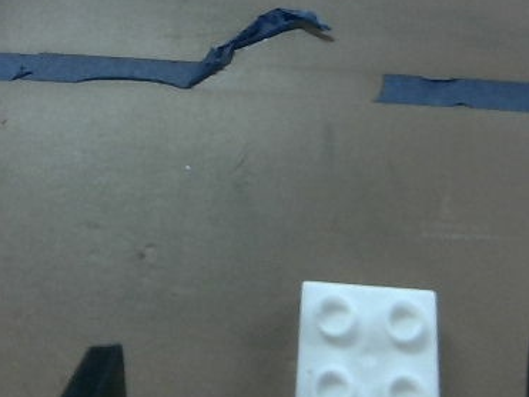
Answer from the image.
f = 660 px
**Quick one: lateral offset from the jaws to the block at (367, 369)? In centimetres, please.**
right 0.9cm

